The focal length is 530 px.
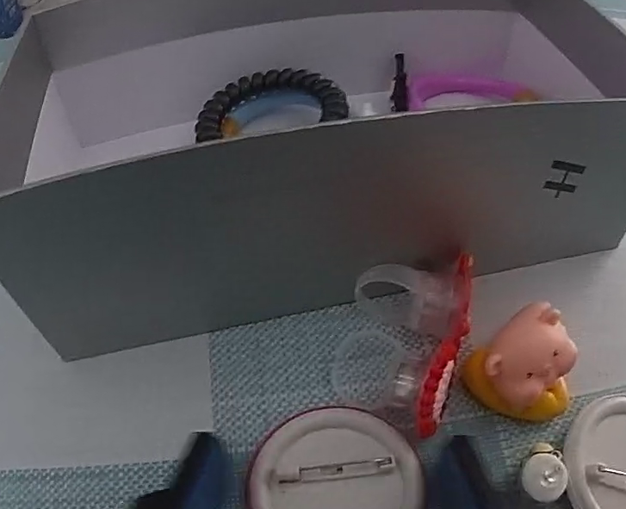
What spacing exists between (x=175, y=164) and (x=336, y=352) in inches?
2.68

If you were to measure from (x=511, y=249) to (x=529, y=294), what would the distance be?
0.015m

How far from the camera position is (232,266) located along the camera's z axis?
124 mm

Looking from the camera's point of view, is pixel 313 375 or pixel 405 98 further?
pixel 405 98

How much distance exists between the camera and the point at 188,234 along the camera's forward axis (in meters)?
0.112

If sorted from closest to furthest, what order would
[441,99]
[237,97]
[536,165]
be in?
[536,165] → [237,97] → [441,99]

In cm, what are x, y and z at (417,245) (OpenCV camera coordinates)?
(2.6, -0.3, 13.4)

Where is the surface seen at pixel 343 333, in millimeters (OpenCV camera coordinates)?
(8, 21, 142)

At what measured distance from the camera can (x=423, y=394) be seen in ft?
0.367

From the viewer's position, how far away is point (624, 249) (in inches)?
6.29

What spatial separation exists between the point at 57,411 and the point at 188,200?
0.073 m

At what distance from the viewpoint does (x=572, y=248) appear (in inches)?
6.03

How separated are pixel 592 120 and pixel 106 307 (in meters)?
0.125

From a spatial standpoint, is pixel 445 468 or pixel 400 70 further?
pixel 400 70

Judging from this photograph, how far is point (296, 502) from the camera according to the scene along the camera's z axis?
0.367 feet

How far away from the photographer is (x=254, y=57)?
18.4cm

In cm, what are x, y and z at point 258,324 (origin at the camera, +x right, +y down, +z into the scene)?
(-1.5, 1.9, 14.4)

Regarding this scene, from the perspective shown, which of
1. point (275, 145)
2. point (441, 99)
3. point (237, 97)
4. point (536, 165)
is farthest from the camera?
point (441, 99)

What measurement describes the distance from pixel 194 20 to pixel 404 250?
0.108 metres

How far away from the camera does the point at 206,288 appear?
128mm

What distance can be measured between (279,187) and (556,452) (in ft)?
0.297

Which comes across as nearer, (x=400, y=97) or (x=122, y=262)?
(x=122, y=262)

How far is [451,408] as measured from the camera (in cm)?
12.7
